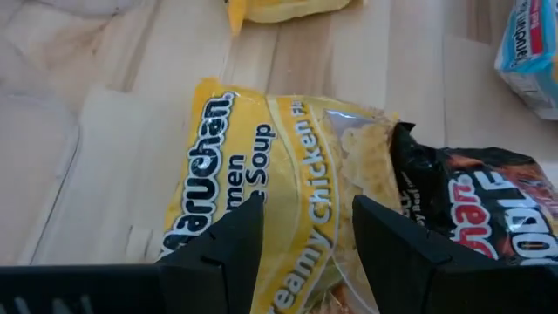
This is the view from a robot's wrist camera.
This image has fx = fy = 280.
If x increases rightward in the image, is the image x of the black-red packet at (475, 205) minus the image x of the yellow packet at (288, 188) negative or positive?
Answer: positive
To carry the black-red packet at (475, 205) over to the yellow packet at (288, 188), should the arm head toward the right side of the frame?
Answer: no
